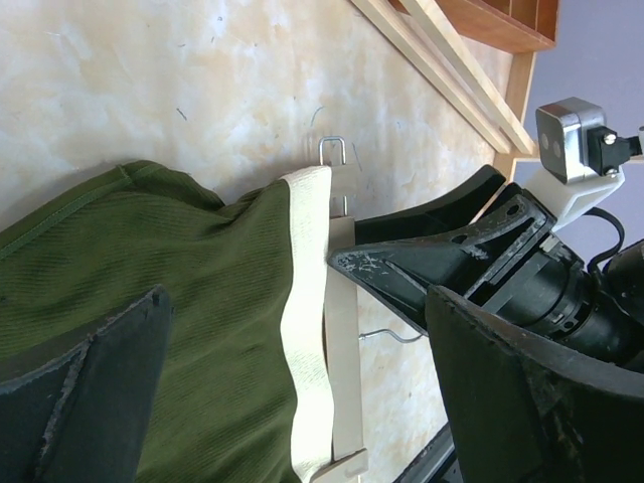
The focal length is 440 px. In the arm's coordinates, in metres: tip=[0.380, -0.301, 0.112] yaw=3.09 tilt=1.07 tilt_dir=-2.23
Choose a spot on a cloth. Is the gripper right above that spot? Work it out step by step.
Cloth: at (138, 230)
Where the gripper would land: (164, 271)
Offset right in the picture ≈ -0.014 m
Offset up in the picture ≈ 0.020 m
Picture right, in the arm's axes = (cos(yaw), sin(yaw)) = (cos(3.09), sin(3.09)) = (-0.999, 0.052)
Picture up, in the arm's axes = (-sin(yaw), cos(yaw)) = (-0.052, -0.999)
Move = offset right × picture right + offset up × picture up = -0.014 × (-0.999, 0.052) + 0.020 × (-0.052, -0.999) = (0.013, -0.021) m
New position = tip + move = (0.380, -0.301) + (0.013, -0.021) = (0.393, -0.322) m
Length of the move = √(0.013² + (-0.021)²) = 0.025 m
Lined up (within 0.02 m)? 0.025 ≥ 0.02, so no
